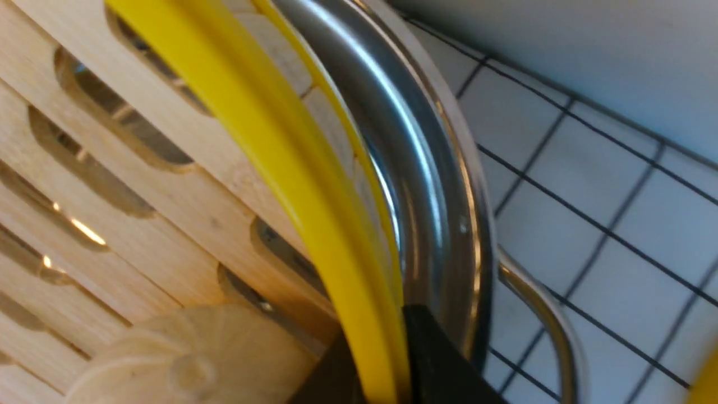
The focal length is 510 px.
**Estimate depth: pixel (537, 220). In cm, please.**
It's 24.1 cm away.

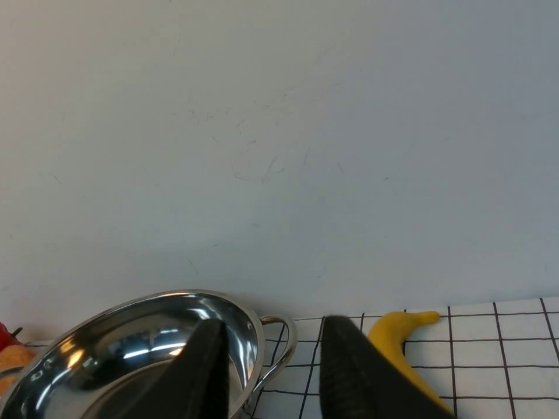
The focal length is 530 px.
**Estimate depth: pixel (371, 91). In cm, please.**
It's 51.6 cm away.

